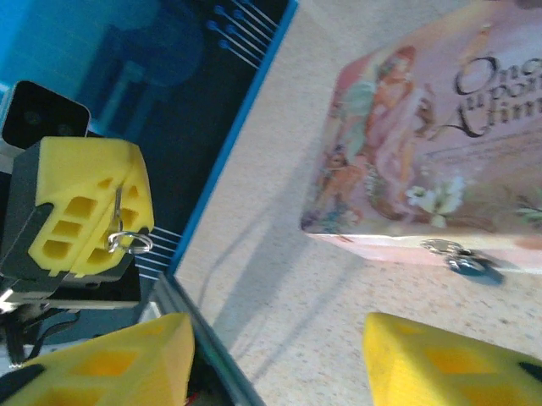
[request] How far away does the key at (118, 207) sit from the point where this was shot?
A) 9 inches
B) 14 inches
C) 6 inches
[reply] C)
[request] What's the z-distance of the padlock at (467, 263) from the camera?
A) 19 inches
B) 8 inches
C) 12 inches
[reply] B)
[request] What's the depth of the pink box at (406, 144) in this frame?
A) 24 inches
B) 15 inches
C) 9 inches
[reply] C)
